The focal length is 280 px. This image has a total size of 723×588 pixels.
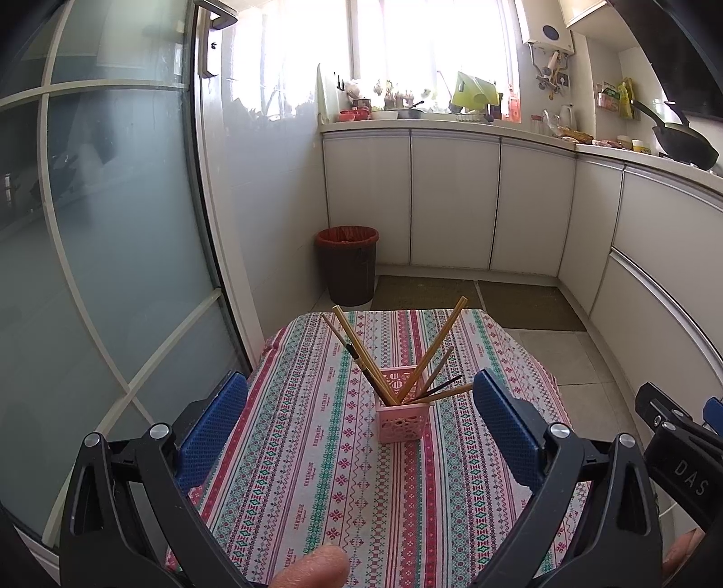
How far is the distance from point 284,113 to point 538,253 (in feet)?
4.22

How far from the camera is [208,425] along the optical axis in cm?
7.6

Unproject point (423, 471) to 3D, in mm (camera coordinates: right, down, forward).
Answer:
(90, 257, 341)

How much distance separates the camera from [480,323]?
0.64 m

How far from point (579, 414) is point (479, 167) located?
105.1 cm

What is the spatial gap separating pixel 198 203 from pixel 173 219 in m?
0.06

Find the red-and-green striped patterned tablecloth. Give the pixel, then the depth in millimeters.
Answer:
(316, 452), 378 millimeters

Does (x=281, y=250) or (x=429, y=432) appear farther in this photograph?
(x=281, y=250)

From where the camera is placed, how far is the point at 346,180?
47.88 inches

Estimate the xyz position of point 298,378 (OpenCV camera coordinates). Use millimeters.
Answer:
(-123, 163, 522)

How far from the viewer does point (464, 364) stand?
20.81 inches

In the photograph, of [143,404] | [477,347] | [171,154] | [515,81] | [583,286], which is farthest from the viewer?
[515,81]

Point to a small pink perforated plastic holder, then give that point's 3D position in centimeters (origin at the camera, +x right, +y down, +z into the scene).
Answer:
(402, 417), at (5.6, 16.6, 35.3)

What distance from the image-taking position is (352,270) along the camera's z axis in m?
1.15

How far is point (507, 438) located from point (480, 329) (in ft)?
1.94

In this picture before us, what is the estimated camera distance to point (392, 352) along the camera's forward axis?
0.58m

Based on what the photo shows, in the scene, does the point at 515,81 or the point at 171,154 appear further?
the point at 515,81

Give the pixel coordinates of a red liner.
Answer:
(346, 242)

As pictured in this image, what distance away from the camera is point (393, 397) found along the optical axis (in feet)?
1.27

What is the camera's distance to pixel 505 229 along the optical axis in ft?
3.84
